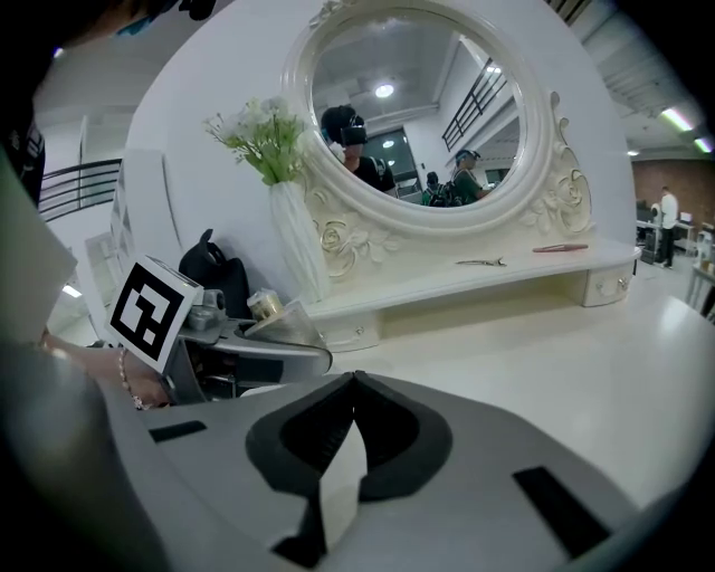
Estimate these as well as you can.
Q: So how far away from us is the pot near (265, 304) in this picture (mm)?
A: 150 mm
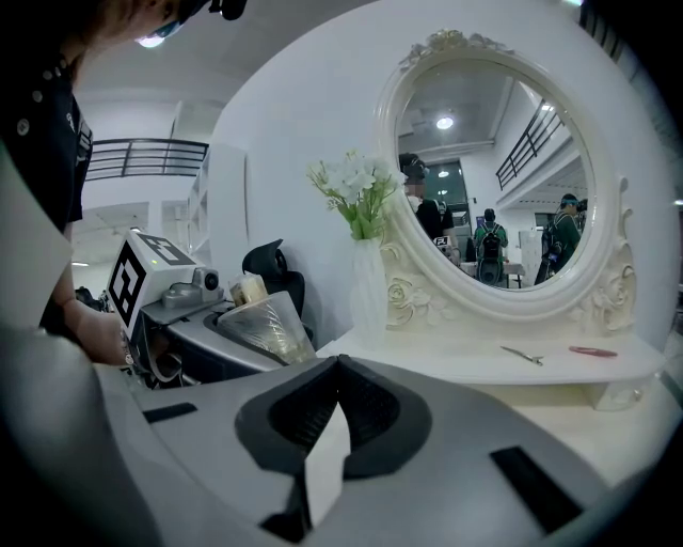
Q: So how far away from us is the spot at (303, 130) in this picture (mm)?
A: 540 mm
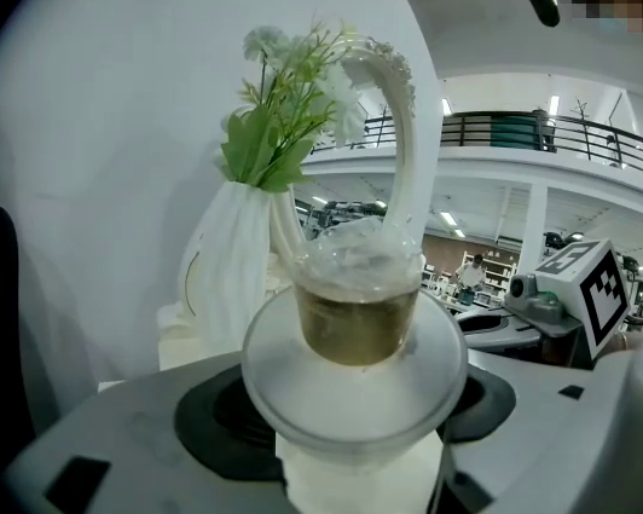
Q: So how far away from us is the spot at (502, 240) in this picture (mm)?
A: 3744 mm
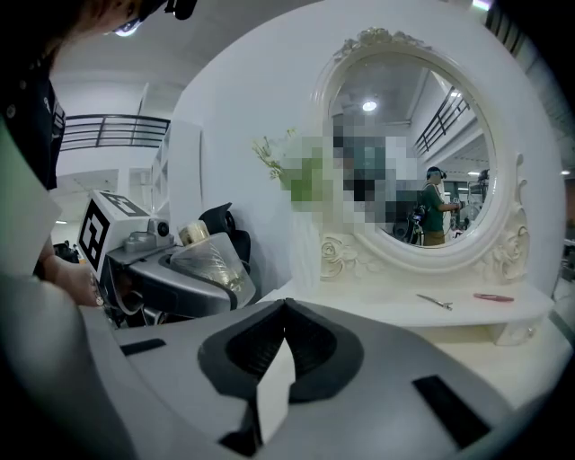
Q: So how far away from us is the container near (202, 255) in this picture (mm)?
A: 107 mm
